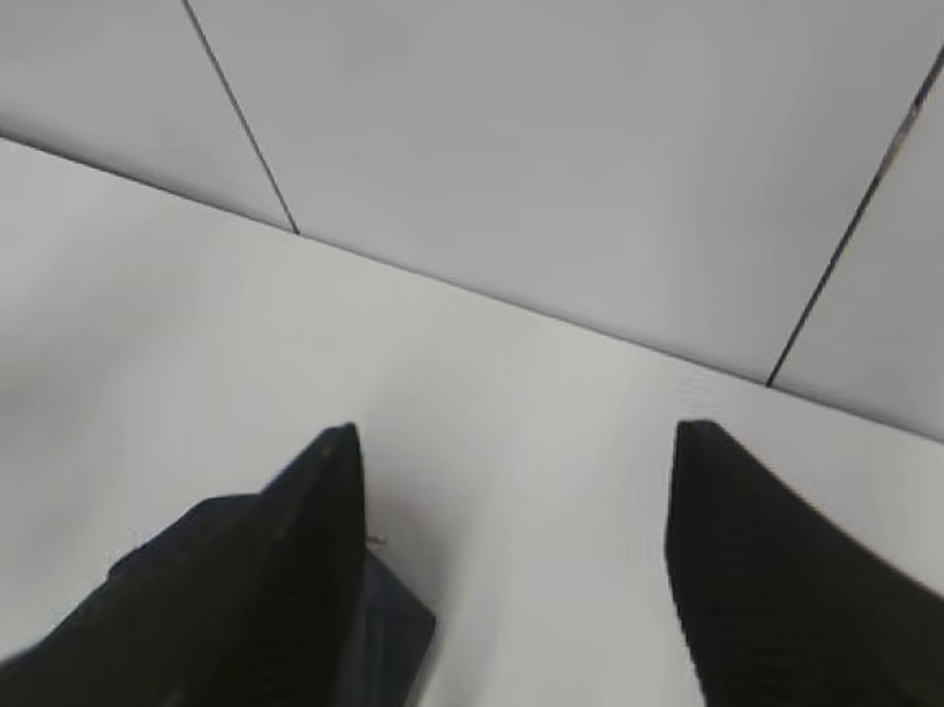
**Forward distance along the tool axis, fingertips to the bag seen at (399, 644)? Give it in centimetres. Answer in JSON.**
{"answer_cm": 25.9}

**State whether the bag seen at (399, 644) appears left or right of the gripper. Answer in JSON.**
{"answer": "left"}

